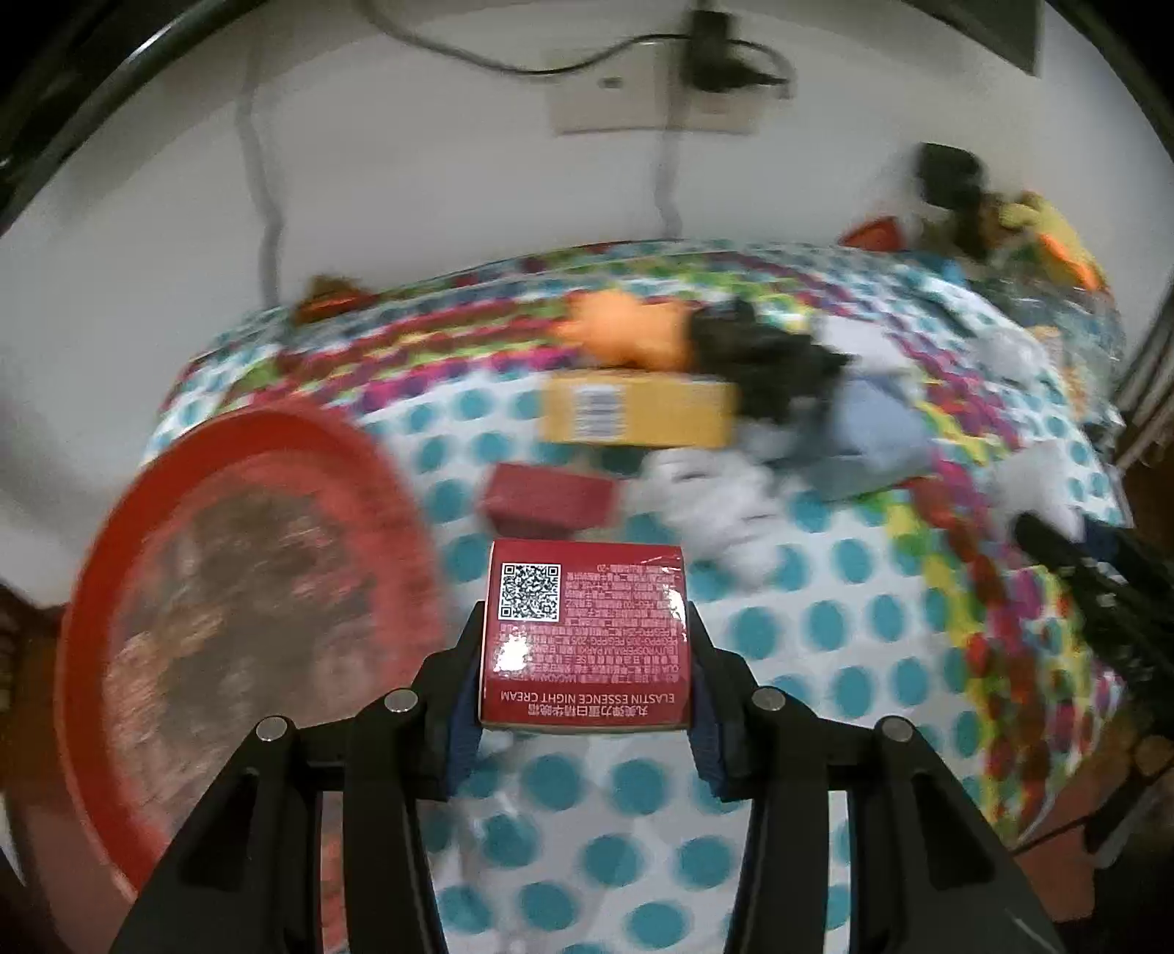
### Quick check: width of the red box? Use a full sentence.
The red box is approximately 45 millimetres in width.

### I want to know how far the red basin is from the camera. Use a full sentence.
The camera's distance to the red basin comes out to 197 millimetres.

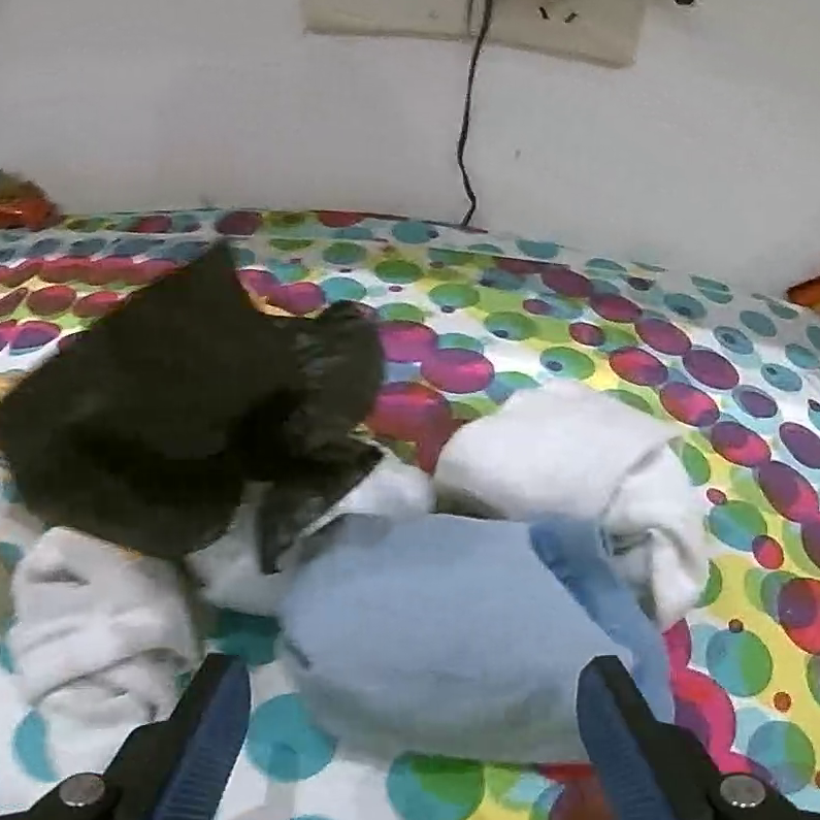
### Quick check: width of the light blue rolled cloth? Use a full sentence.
The light blue rolled cloth is approximately 57 millimetres in width.

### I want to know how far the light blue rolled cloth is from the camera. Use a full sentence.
The camera's distance to the light blue rolled cloth comes out to 130 millimetres.

